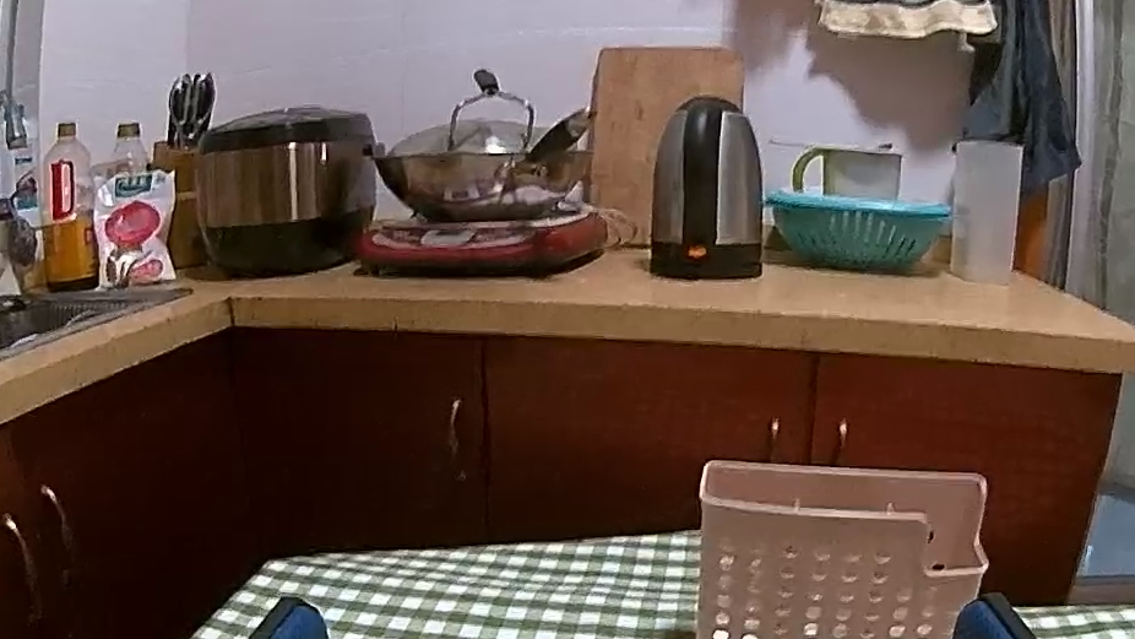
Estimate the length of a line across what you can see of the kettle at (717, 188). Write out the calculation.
Actual size: about 14.1 cm
Opposite edges: (652, 188), (762, 188)
Apparent size = 762 - 652 = 110 px
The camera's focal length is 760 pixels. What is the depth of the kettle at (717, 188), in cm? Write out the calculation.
Distance from the camera = focal length * actual size / apparent size = 760 * 14.1 / 110 = 97.4 cm
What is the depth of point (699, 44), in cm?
122.4
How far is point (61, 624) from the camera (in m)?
0.577
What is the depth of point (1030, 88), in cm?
106.4
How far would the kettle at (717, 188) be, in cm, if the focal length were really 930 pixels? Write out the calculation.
Distance from the camera = focal length * actual size / apparent size = 930 * 14.1 / 110 = 119.2 cm
